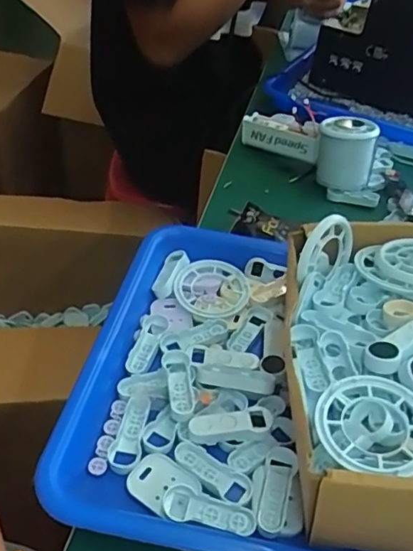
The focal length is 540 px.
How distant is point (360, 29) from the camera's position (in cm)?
69.3

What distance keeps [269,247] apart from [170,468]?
0.198 metres

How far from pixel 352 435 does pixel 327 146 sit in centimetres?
34.2

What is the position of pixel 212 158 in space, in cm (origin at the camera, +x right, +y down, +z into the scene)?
(0.9, -16.0, 75.3)

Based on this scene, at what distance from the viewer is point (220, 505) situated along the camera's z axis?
0.964 feet

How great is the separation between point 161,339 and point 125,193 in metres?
0.652

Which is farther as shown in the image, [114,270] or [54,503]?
[114,270]

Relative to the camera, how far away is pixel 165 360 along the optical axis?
1.169 feet

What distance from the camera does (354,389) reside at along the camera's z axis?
0.281 meters

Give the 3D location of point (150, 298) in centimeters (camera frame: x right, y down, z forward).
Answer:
(-4.3, 1.8, 41.6)

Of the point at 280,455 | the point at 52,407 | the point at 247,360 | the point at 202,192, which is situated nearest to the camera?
the point at 280,455

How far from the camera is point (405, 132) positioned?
0.617 meters

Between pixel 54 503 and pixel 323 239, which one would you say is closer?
pixel 54 503

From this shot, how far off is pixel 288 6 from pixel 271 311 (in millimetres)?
643

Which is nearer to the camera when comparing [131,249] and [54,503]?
[54,503]

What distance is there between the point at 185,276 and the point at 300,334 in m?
0.131

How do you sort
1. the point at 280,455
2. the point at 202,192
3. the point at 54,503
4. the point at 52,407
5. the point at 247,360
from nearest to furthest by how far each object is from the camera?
the point at 54,503 → the point at 280,455 → the point at 247,360 → the point at 52,407 → the point at 202,192

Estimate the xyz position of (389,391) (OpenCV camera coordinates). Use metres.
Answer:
(0.095, 0.060, 0.280)

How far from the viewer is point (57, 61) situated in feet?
4.056

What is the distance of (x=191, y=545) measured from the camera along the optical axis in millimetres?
261

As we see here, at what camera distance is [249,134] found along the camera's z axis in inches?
23.71

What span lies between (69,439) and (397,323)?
203 millimetres

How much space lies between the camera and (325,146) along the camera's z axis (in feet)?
1.767
